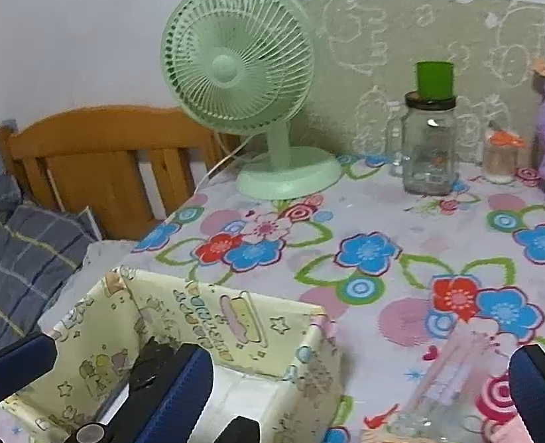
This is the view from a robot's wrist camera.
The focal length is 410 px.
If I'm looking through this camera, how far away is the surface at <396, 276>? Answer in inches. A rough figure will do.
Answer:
Around 16 inches
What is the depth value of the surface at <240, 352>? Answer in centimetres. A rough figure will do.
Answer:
Around 30 centimetres
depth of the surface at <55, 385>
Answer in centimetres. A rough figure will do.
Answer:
Around 26 centimetres
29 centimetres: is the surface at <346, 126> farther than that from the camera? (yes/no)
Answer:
Yes
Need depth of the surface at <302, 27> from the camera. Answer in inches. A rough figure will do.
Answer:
Around 18 inches
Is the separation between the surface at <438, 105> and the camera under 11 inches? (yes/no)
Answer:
No
